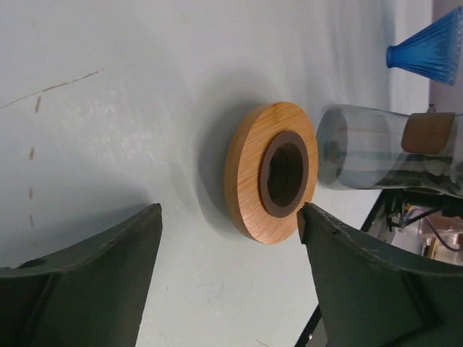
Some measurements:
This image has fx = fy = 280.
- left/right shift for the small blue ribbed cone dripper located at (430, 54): right 10 inches
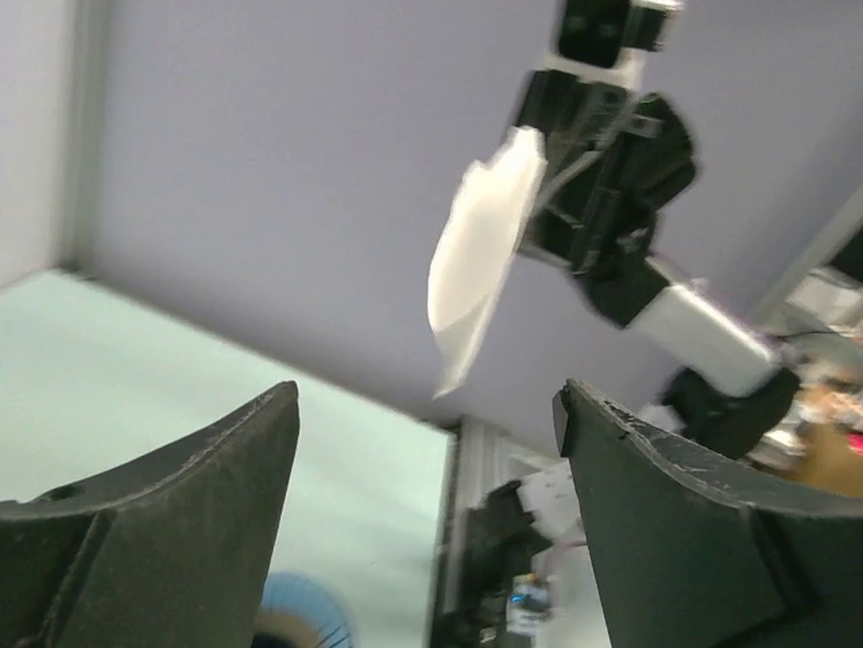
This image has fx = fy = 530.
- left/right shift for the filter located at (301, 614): left 4 inches
